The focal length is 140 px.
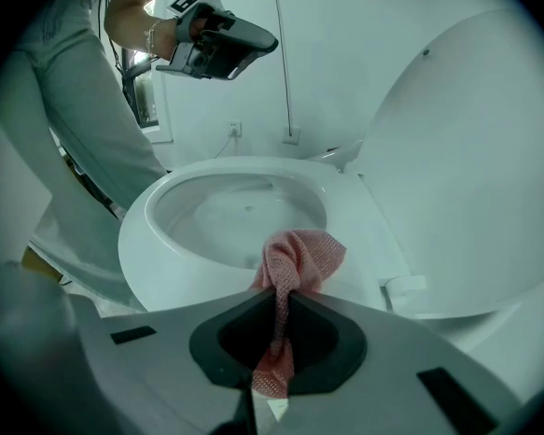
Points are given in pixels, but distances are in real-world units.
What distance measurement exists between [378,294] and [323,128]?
0.832 m

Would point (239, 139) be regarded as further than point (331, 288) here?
Yes

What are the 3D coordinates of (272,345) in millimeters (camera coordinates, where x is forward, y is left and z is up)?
(86, 1, -99)

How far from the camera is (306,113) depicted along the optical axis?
649 millimetres

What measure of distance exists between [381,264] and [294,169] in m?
0.252

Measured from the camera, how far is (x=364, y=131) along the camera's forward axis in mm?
628

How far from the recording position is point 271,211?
0.389 meters

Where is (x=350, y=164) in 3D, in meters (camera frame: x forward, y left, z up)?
(0.292, -0.183, 0.125)

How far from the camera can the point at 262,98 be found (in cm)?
64.1

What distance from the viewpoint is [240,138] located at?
0.809 m

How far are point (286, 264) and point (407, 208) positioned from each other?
187 millimetres

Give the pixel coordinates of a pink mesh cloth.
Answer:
(299,259)

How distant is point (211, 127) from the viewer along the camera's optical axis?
789mm

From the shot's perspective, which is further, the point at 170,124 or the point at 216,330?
the point at 170,124

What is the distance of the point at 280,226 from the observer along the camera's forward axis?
38.0cm

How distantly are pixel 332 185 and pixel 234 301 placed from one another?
24.9cm

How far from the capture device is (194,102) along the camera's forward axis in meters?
0.694

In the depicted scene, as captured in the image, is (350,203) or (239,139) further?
(239,139)
